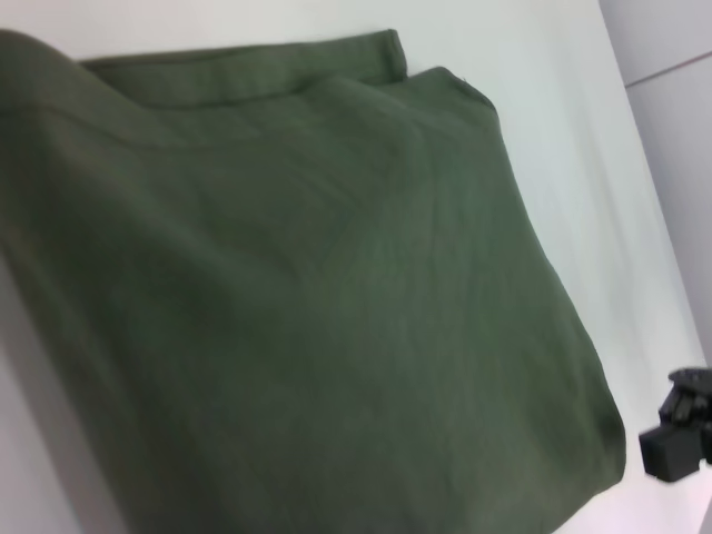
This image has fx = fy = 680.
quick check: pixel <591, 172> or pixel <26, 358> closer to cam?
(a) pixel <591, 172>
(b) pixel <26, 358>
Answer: b
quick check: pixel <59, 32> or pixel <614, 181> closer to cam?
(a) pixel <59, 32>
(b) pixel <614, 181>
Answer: a
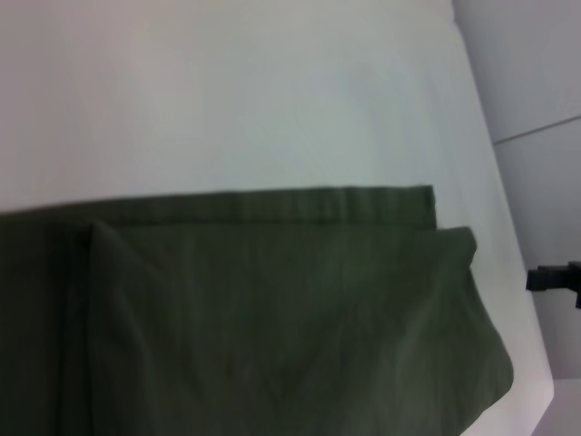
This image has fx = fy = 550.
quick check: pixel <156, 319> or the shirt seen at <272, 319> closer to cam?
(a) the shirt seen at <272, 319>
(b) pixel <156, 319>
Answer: b
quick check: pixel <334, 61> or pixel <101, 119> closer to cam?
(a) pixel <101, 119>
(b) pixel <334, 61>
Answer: a
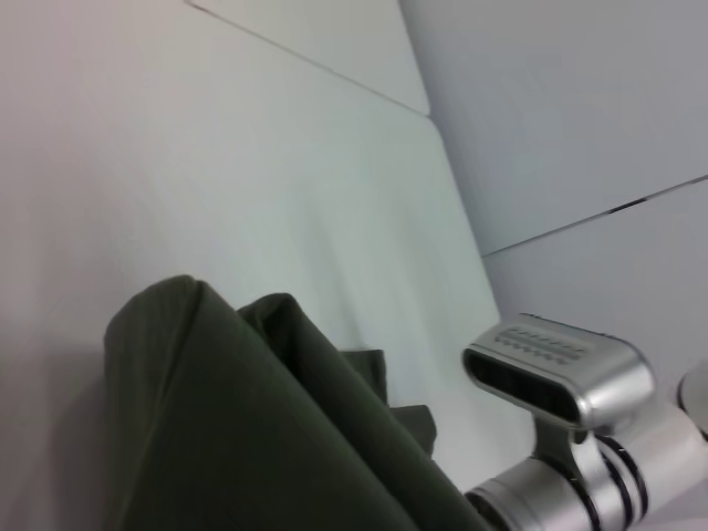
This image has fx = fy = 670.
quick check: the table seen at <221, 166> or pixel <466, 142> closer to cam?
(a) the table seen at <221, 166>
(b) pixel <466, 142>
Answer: a
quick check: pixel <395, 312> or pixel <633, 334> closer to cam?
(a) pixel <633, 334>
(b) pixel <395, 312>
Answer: b
